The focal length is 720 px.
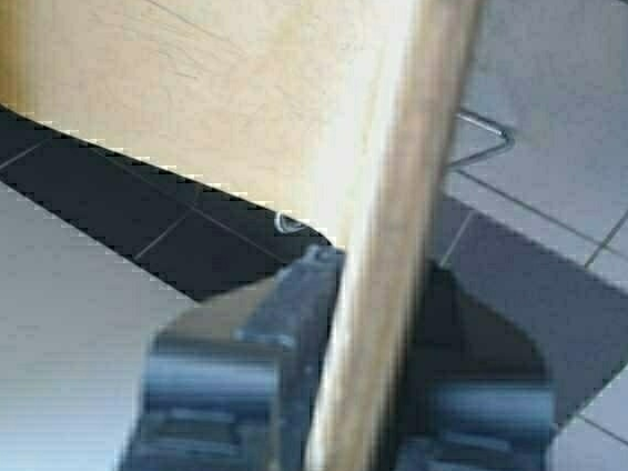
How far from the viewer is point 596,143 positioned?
2.746ft

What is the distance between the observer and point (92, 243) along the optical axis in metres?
1.002

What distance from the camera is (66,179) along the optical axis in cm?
104.3

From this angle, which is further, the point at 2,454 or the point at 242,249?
the point at 242,249

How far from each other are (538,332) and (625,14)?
47.4 cm

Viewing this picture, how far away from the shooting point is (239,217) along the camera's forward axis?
1.103 meters

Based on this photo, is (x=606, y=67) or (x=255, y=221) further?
(x=255, y=221)

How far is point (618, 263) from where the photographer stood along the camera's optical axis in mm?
914

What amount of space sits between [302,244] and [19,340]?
0.442 meters

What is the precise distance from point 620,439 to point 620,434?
0.011 meters

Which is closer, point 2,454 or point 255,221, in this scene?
point 2,454

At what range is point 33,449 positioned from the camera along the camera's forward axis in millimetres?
775

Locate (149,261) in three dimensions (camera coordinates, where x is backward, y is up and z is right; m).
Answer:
(-1.023, -0.037, -0.232)

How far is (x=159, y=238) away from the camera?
104.9 centimetres

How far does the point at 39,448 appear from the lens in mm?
779

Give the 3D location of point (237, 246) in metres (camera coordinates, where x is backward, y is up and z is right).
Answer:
(-1.097, -0.016, -0.115)

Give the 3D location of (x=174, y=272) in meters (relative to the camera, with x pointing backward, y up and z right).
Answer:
(-1.023, -0.052, -0.196)

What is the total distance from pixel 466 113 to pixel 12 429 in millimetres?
630

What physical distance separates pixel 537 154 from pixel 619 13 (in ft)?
0.628

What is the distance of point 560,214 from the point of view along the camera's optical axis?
90.6 cm

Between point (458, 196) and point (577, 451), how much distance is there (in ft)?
1.566
